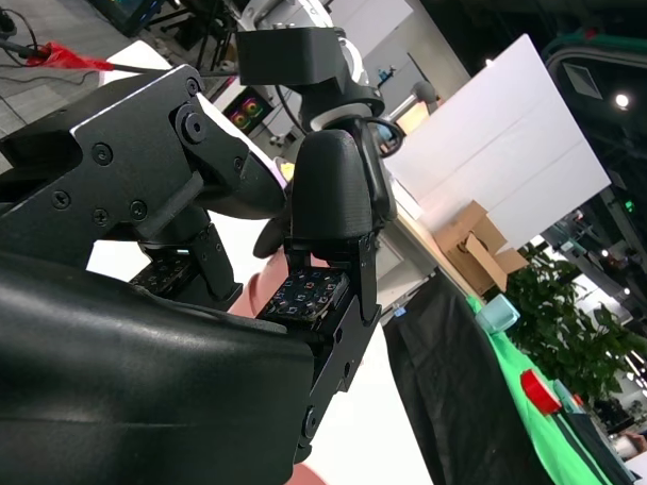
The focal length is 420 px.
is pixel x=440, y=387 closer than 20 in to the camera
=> No.
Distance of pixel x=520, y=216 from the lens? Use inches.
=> 93.2 in.
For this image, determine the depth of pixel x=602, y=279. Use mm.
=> 4342 mm.
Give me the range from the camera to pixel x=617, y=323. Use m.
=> 3.312 m.
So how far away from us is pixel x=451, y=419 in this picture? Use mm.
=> 950 mm.
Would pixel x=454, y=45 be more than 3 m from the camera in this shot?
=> Yes.
